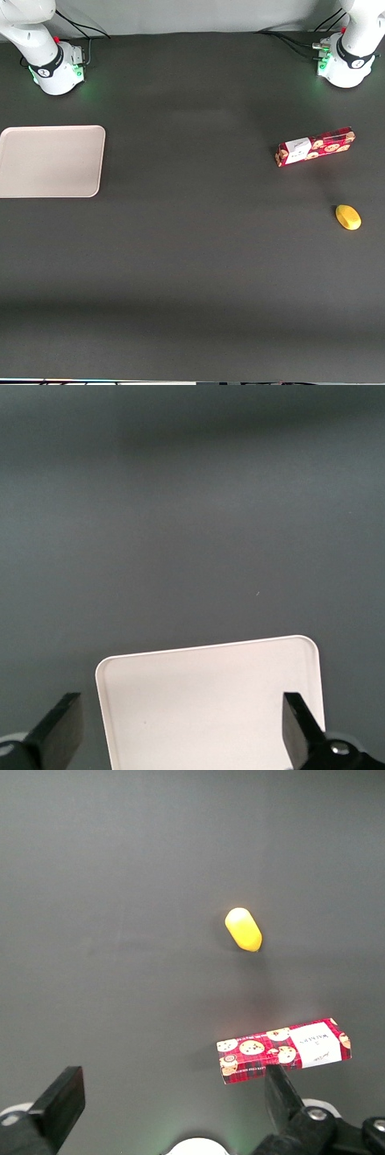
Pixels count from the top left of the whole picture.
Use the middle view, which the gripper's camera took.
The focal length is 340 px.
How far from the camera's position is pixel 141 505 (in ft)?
1.843

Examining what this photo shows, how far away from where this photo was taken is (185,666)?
1.907 ft

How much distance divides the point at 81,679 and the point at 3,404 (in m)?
0.475

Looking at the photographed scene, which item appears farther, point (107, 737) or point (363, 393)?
point (107, 737)

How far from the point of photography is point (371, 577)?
555 millimetres

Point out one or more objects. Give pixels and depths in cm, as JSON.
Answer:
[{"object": "tray", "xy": [209, 723], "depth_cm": 58.8}]

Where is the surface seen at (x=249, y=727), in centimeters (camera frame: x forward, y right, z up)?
(58.5, 10.0, -26.4)

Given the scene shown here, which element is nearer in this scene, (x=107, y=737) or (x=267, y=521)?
(x=267, y=521)

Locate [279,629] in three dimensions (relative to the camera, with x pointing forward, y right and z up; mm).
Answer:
(570, 148, -90)

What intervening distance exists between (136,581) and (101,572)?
2.35 inches

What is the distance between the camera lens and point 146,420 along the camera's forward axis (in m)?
0.549

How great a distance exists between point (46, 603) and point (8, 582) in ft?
0.246

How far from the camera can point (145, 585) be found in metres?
0.573

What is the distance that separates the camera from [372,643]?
56.5 centimetres

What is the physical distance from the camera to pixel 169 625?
0.577 m

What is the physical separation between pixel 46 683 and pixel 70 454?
395mm

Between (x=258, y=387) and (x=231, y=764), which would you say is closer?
(x=258, y=387)

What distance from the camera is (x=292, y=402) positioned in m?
0.537
